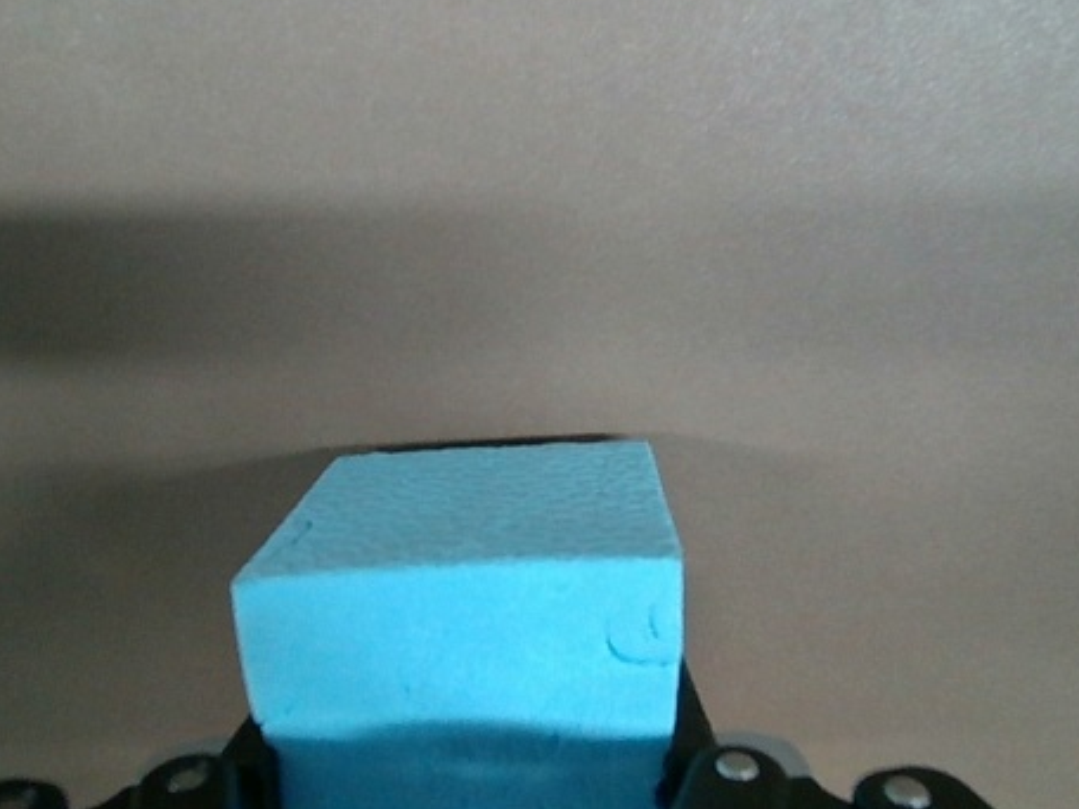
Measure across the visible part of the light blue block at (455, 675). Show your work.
Real span ≈ 5.4 cm
Opposite edges: (244, 675), (677, 675)
Apparent span = 677 − 244 = 433 px
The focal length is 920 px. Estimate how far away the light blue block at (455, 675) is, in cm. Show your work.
Distance from the camera = focal length × real span ÷ apparent span = 920 × 5.4 ÷ 433 = 11.5 cm
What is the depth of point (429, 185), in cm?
16.8
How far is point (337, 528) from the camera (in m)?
0.127
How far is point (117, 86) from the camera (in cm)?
16.5
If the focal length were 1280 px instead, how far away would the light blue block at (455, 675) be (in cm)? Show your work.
Distance from the camera = focal length × real span ÷ apparent span = 1280 × 5.4 ÷ 433 = 16.0 cm
